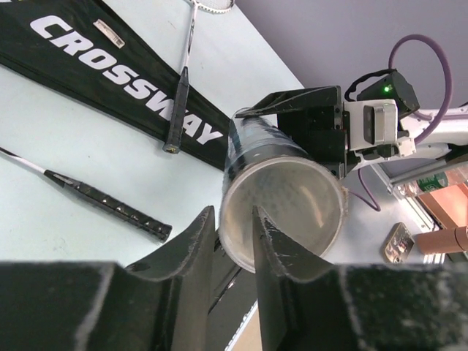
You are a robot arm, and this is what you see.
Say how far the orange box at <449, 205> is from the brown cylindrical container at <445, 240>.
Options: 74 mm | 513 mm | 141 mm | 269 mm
269 mm

